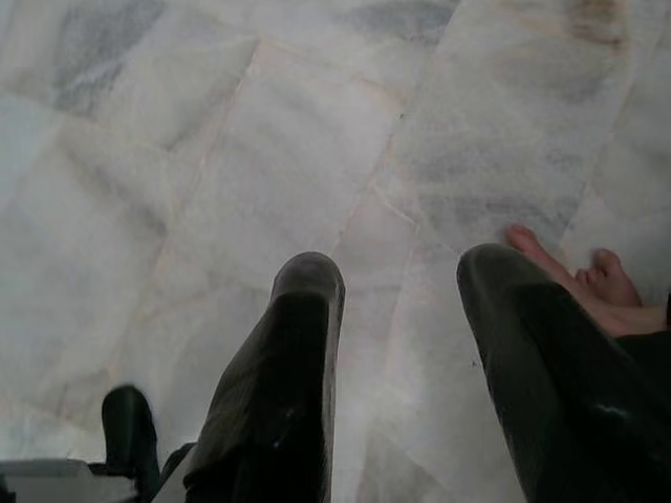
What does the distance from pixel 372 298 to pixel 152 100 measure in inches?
19.49

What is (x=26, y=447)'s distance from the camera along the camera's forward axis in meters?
0.64

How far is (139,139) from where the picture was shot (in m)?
0.70

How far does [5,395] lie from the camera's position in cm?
64.8

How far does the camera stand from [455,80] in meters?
0.71

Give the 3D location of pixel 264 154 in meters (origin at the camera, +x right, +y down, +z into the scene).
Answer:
(-0.118, -0.150, 0.692)

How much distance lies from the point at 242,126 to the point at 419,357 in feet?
1.56

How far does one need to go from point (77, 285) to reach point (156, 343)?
0.16 m

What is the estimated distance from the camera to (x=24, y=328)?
0.66 m

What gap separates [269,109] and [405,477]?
627 millimetres

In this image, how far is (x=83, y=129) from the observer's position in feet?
2.30

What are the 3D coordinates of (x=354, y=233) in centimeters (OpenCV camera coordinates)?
(3.0, -2.0, 67.8)

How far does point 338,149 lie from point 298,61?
0.17 m

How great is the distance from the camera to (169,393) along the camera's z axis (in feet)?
2.13

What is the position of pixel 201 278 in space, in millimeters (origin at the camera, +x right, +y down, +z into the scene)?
(-215, 52, 670)

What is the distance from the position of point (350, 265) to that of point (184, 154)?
0.33 meters

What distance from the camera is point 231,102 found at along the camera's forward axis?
2.312 feet

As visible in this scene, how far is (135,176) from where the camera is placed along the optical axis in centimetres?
68.9
